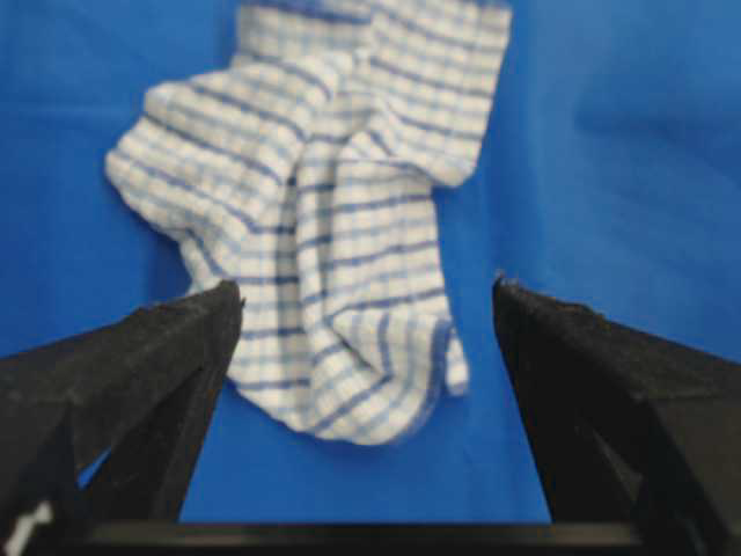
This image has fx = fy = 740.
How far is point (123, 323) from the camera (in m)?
0.129
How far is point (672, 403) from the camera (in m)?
0.091
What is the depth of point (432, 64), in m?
0.442
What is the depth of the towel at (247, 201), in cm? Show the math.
Real size ~ 17.8 cm
Opposite edges: (114, 186), (435, 224)
Size in pixels = sqrt((435 - 114)**2 + (224 - 186)**2) = 323 px
Depth = focal length * real size / size in pixels = 740 * 17.8 / 323 = 40.8 cm
